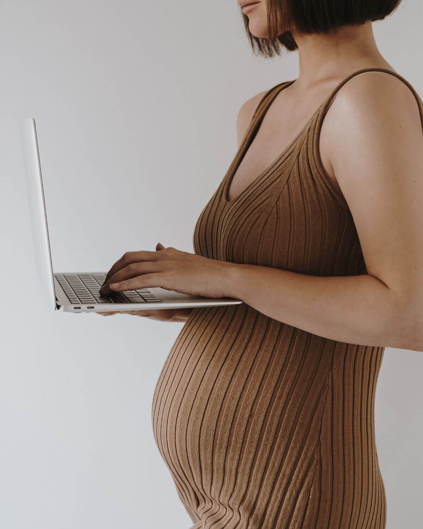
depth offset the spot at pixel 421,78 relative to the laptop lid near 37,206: 0.358 metres
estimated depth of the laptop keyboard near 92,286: 0.973 metres
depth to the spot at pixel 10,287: 1.436 metres
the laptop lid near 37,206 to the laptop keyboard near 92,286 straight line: 0.114 metres
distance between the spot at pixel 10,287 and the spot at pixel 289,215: 0.679 metres
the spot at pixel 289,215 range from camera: 0.917 metres
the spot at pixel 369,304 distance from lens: 0.829 metres
